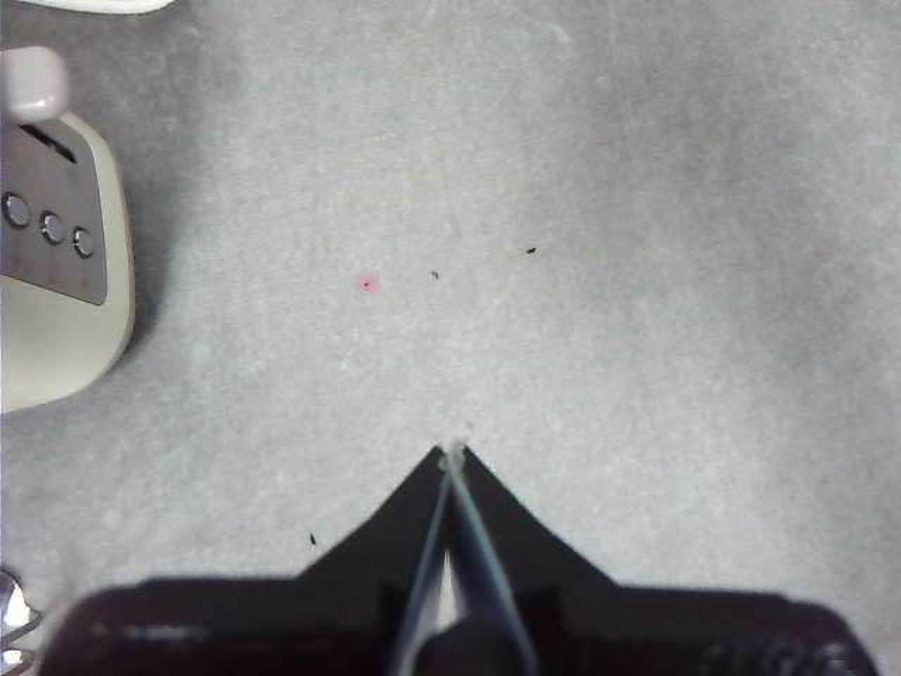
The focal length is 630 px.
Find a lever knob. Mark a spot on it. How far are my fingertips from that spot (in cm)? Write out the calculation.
Where the fingertips would meet: at (461, 458), depth ≈ 13.4 cm
Lever knob: at (35, 83), depth ≈ 22.7 cm
Ahead = object depth − fingertip depth = 22.7 − 13.4 = 9.3 cm
Right of the fingertips ≈ -15.2 cm
Down from the fingertips ≈ -11.6 cm
Straight-line distance = √(ahead² + right² + down²) = √(9.3² + (-15.2)² + (-11.6)²) = 21.3 cm
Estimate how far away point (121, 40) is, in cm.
35.4
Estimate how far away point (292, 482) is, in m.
0.318
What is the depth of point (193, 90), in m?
0.349
